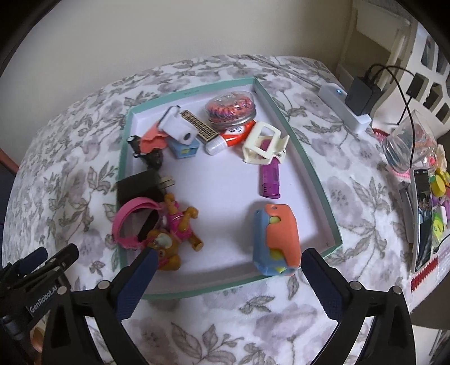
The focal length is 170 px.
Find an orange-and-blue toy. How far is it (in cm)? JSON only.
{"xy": [277, 251], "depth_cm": 13.4}
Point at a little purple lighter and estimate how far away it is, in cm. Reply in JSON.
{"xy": [269, 171], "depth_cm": 19.7}
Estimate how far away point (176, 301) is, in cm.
16.0
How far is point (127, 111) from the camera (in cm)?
28.8
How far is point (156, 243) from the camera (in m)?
0.149
